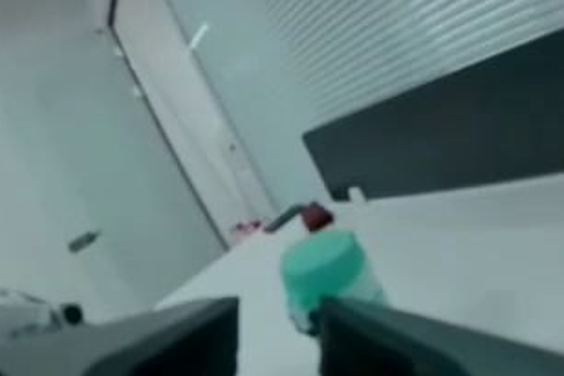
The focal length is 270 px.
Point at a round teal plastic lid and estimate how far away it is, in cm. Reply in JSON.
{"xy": [325, 261], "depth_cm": 15.6}
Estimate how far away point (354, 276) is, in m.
0.152
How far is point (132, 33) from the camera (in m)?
2.265
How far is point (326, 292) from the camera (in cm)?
14.8
